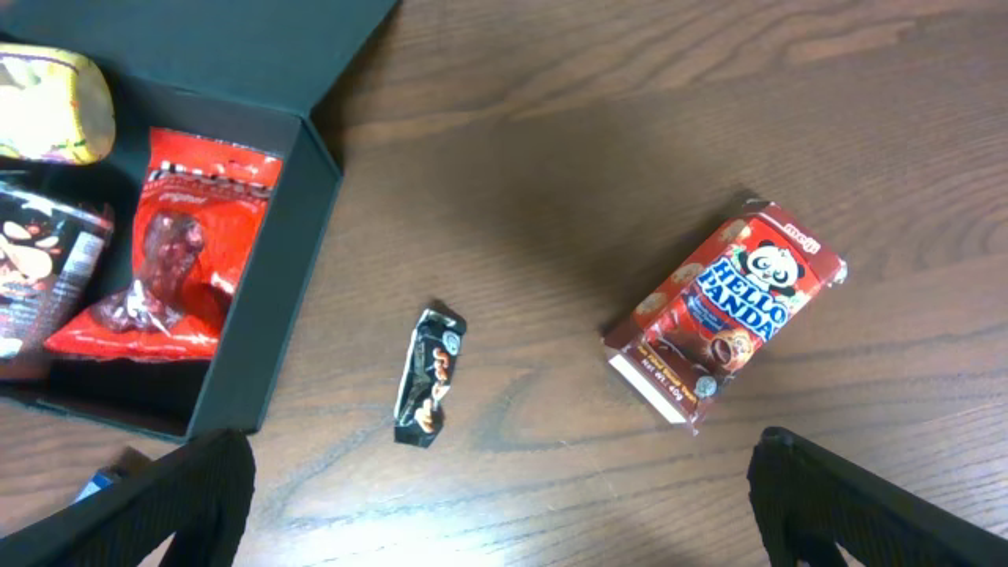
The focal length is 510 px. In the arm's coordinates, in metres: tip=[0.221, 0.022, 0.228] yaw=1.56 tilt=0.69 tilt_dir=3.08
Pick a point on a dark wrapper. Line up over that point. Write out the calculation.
Dark wrapper: at (435, 344)
Going straight down, the gripper lands at: (486, 431)
Error right in the picture ≈ -0.032 m
Error up in the picture ≈ 0.052 m
Picture right, in the arm's axes = (cos(yaw), sin(yaw)) = (cos(1.56), sin(1.56)) = (0.011, 1.000)
Picture up, in the arm's axes = (-sin(yaw), cos(yaw)) = (-1.000, 0.011)
Move = error right · picture right + error up · picture up = -0.032 · (0.011, 1.000) + 0.052 · (-1.000, 0.011) = (-0.052, -0.031) m
New position = tip + move = (0.221, 0.022) + (-0.052, -0.031) = (0.169, -0.009) m
Distance to move = √((-0.052)² + (-0.031)²) = 0.061 m
Lined up before the move (within 0.02 m)? 0.061 ≥ 0.02, so no
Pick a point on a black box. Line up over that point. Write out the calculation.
Black box: at (222, 68)
Going straight down, the gripper lands at: (486, 431)
Error right in the picture ≈ -0.153 m
Error up in the picture ≈ 0.200 m
Picture right, in the arm's axes = (cos(yaw), sin(yaw)) = (cos(1.56), sin(1.56)) = (0.011, 1.000)
Picture up, in the arm's axes = (-sin(yaw), cos(yaw)) = (-1.000, 0.011)
Move = error right · picture right + error up · picture up = -0.153 · (0.011, 1.000) + 0.200 · (-1.000, 0.011) = (-0.202, -0.151) m
New position = tip + move = (0.221, 0.022) + (-0.202, -0.151) = (0.019, -0.129) m
Distance to move = √((-0.202)² + (-0.151)²) = 0.252 m
Lined up before the move (within 0.02 m)? 0.252 ≥ 0.02, so no
